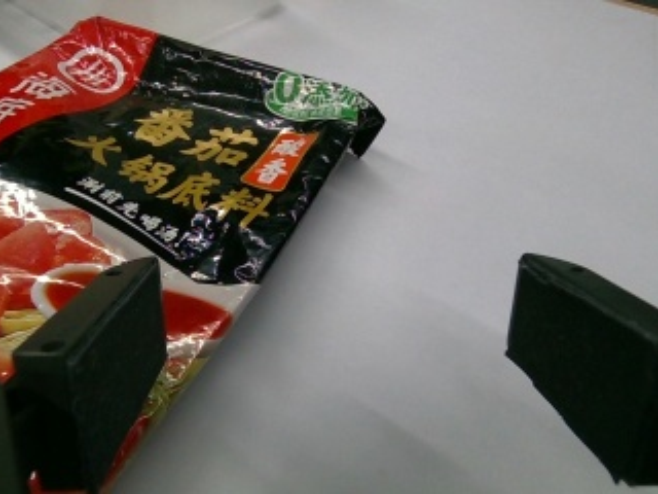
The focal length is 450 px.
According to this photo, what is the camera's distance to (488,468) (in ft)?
0.408

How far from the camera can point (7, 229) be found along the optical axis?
0.377 feet

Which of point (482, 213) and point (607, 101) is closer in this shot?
point (482, 213)

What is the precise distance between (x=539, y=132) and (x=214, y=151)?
163 mm

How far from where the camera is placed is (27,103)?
15.5cm

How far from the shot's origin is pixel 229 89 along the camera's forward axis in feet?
0.586

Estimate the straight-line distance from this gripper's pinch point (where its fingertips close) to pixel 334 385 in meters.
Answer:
0.041

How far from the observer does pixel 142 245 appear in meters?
0.125

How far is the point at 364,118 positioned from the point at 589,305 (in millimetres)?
116

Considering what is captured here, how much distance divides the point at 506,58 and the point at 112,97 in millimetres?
225

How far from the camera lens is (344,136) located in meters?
0.164

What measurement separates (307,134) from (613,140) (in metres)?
0.164

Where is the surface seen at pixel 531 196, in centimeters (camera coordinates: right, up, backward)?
(8.7, 2.2, -19.9)

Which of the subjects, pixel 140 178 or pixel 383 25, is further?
pixel 383 25

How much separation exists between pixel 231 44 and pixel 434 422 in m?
0.226

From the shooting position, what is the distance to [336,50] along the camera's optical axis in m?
0.262

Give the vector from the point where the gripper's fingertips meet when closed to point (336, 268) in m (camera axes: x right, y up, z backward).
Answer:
(0.002, -0.001, -0.049)

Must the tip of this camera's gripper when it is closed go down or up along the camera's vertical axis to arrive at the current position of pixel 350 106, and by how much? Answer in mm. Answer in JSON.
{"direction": "up", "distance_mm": 59}

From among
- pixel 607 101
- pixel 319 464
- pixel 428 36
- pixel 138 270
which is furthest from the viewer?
pixel 428 36

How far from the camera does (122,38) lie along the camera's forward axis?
7.43 inches

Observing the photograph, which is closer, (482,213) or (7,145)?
(7,145)

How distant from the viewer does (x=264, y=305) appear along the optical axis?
0.488 ft

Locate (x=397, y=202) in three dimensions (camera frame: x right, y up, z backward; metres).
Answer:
(0.028, 0.018, -0.187)

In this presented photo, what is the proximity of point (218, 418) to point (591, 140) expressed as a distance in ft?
0.714

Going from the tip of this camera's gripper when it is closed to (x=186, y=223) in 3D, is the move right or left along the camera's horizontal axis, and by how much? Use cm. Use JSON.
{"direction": "left", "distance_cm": 4.5}

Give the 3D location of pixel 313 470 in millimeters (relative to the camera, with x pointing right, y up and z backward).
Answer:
(-4, -59, -118)

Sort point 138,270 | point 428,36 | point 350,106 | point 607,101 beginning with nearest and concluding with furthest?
point 138,270 → point 350,106 → point 607,101 → point 428,36
